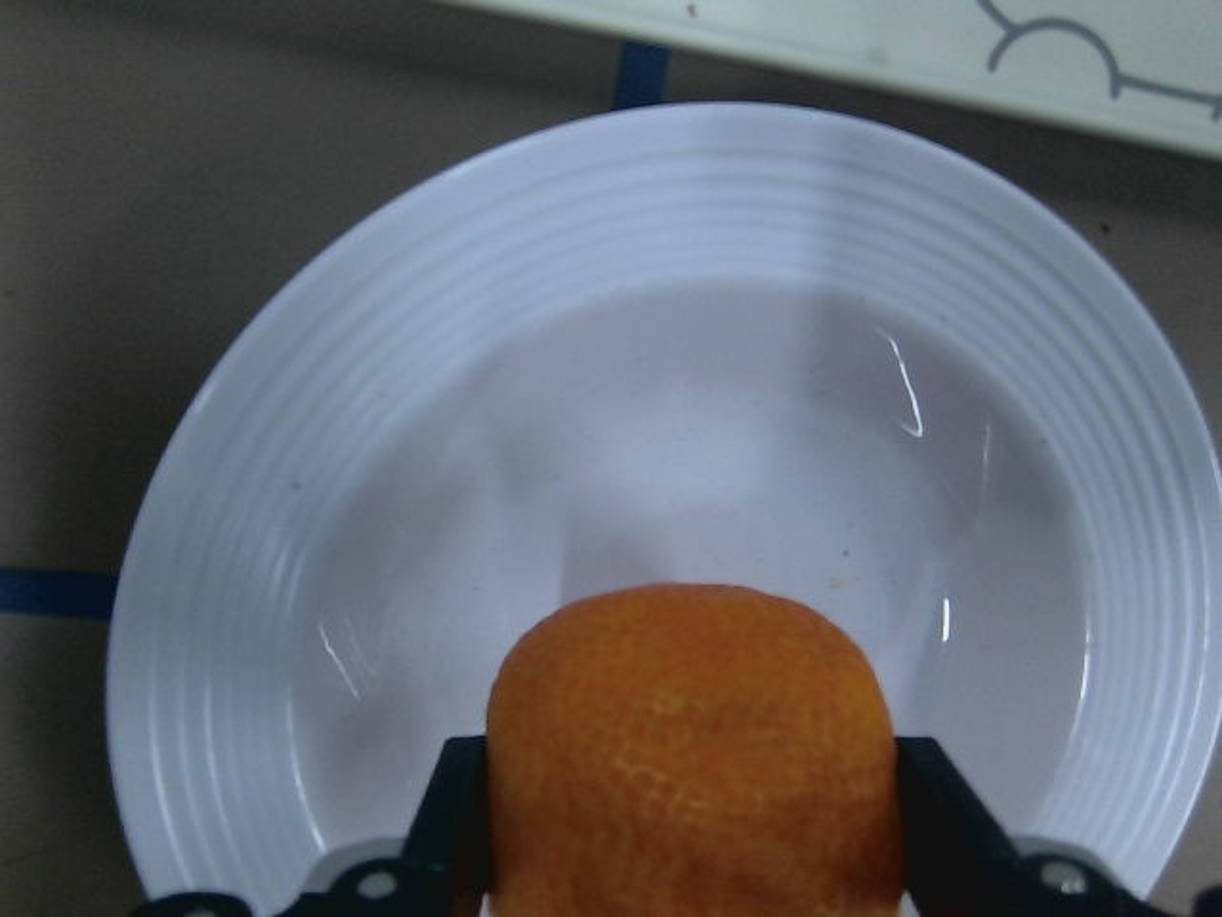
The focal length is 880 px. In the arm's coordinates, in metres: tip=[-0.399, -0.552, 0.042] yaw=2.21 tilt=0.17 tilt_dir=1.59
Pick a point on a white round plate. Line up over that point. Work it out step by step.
White round plate: at (774, 348)
Going straight down, the gripper lands at: (645, 678)
Gap right in the image ≈ 0.022 m
Gap up in the image ≈ 0.075 m
Image right, in the arm's axes = (cos(yaw), sin(yaw)) = (cos(2.21), sin(2.21)) = (-0.597, 0.803)
Image up, in the arm's axes = (-sin(yaw), cos(yaw)) = (-0.803, -0.597)
Move = gap right × image right + gap up × image up = 0.022 × (-0.597, 0.803) + 0.075 × (-0.803, -0.597) = (-0.073, -0.027) m
Target = tip + move = (-0.399, -0.552) + (-0.073, -0.027) = (-0.472, -0.579) m
Distance to move = √((-0.073)² + (-0.027)²) = 0.078 m
Lined up already (within 0.02 m)? 0.078 ≥ 0.02, so no
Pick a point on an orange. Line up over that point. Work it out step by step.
Orange: at (694, 744)
Going straight down, the gripper lands at: (645, 678)
Gap right in the image ≈ -0.005 m, after correcting for the viewing angle (in raw pixels, the point is right of the landing spot)
Gap up in the image ≈ 0.024 m, after correcting for the viewing angle (in raw pixels, the point is below the landing spot)
Image right, in the arm's axes = (cos(yaw), sin(yaw)) = (cos(2.21), sin(2.21)) = (-0.597, 0.803)
Image up, in the arm's axes = (-sin(yaw), cos(yaw)) = (-0.803, -0.597)
Move = gap right × image right + gap up × image up = -0.005 × (-0.597, 0.803) + 0.024 × (-0.803, -0.597) = (-0.016, -0.018) m
Target = tip + move = (-0.399, -0.552) + (-0.016, -0.018) = (-0.415, -0.570) m
Distance to move = √((-0.016)² + (-0.018)²) = 0.024 m
Lined up already (within 0.02 m)? 0.024 ≥ 0.02, so no
